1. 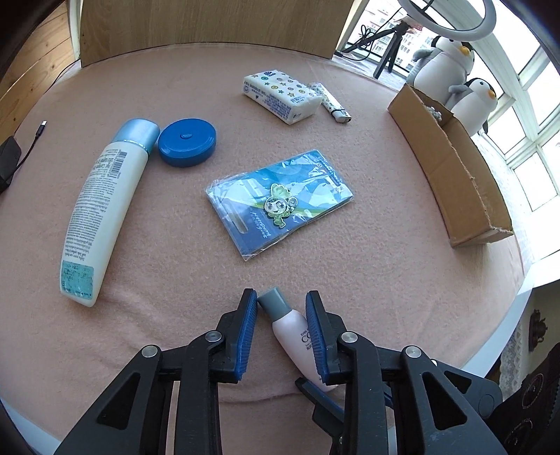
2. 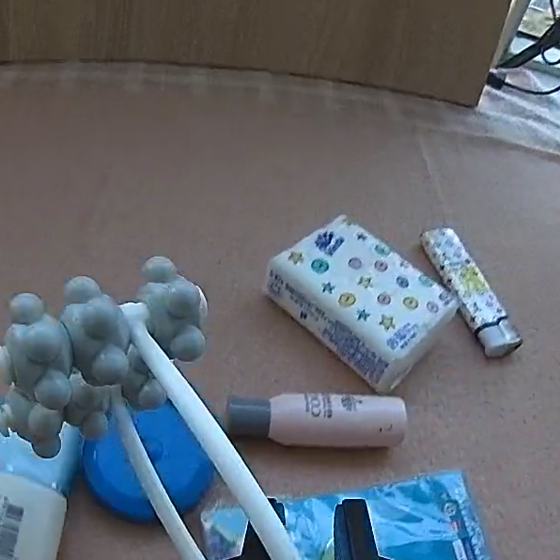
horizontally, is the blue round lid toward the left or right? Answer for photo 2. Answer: left
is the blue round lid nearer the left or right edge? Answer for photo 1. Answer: left
